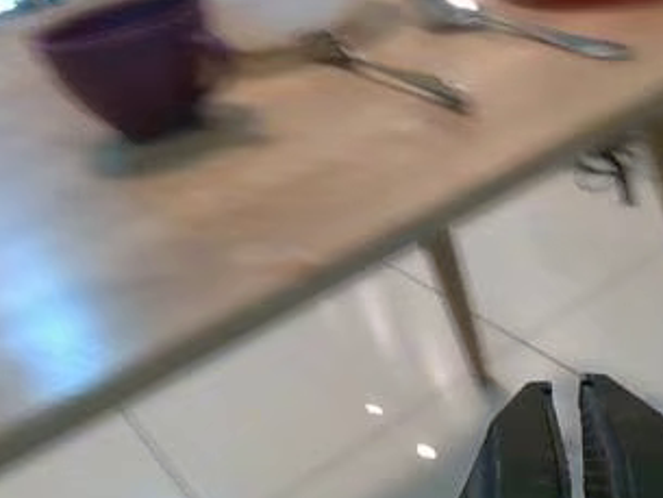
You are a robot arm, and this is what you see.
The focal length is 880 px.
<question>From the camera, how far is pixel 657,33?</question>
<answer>Approximately 49.6 centimeters</answer>
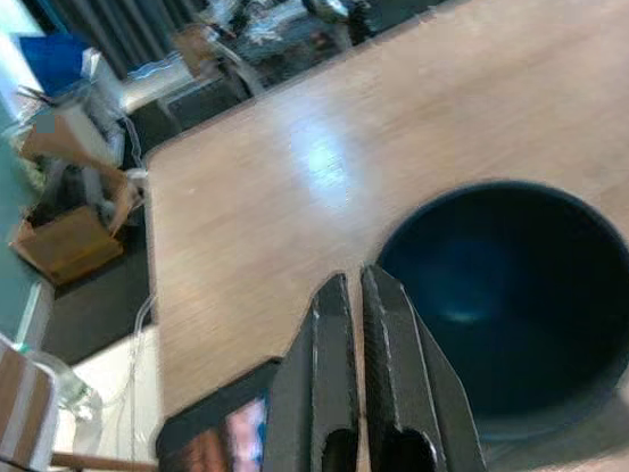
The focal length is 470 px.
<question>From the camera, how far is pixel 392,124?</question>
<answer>Approximately 42.2 centimeters</answer>
